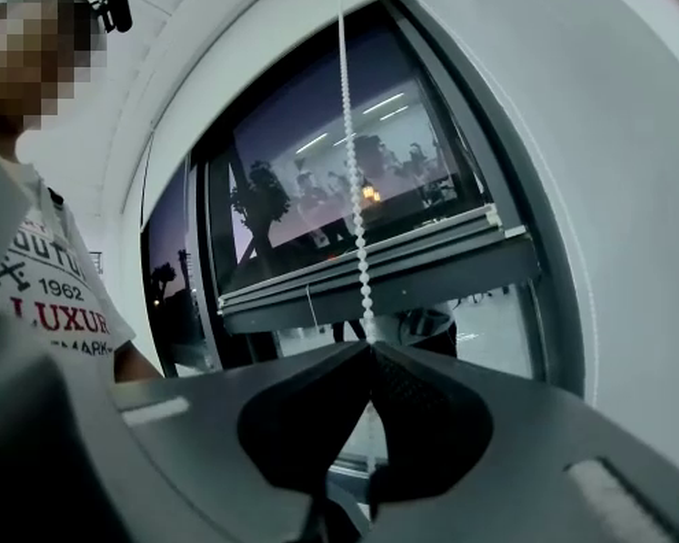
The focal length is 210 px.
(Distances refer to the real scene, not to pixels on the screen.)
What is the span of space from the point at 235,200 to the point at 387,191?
1.635ft

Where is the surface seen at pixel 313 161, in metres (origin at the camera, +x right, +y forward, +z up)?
(-0.068, 0.451, 0.259)

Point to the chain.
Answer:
(353, 170)

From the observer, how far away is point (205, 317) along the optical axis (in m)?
0.67

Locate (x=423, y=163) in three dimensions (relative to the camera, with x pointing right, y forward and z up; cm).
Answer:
(14.8, 32.1, 19.3)

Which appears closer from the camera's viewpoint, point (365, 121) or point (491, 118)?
point (491, 118)

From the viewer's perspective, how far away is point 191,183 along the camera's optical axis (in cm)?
69.2

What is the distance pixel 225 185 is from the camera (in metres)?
0.64

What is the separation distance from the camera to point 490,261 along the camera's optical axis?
274mm

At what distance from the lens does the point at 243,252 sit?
0.60m

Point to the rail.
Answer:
(371, 258)

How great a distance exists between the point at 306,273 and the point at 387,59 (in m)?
0.54

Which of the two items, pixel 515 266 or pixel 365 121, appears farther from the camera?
pixel 365 121

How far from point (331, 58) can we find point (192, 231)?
71.9cm

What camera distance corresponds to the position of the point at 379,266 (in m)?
0.37

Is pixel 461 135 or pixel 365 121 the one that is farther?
pixel 365 121

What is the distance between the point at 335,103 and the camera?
0.41 meters

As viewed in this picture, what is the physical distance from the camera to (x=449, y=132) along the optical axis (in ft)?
0.93

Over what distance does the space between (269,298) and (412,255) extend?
0.36m
